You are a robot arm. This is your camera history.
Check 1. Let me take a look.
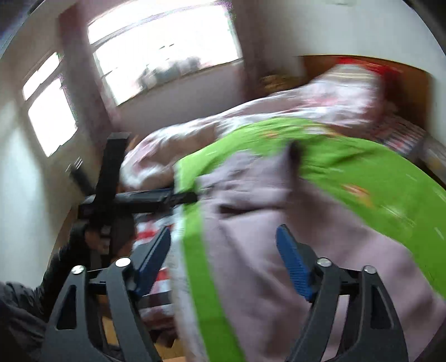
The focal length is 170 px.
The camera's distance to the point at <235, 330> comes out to 5.4 inches.
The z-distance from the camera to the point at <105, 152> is 6.5 inches.
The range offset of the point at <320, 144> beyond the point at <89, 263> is 7.8 inches.
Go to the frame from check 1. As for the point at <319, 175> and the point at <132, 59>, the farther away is the point at <132, 59>.
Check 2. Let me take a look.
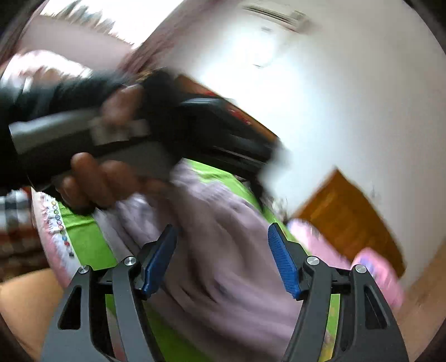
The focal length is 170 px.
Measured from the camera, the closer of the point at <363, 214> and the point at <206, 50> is the point at <363, 214>.
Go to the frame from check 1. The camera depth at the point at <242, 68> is 69.5 inches.
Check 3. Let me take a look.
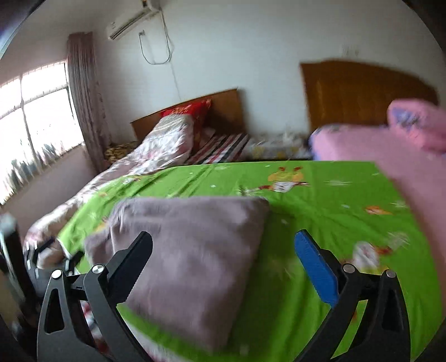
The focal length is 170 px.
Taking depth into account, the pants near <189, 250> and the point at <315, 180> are 14.3 inches apart.
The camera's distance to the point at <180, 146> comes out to 50.8 inches.
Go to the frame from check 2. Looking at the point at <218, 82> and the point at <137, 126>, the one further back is the point at <218, 82>.
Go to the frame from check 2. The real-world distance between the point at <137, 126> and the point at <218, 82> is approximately 80.5 inches.
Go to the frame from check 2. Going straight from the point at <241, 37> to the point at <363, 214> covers 97.2 inches.
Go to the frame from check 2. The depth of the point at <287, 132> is 62.7 inches.
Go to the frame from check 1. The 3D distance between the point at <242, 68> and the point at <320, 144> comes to 76.3 inches.
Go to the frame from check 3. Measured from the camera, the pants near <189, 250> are 9.4 inches away.
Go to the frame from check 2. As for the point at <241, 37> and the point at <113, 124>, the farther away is the point at <241, 37>.
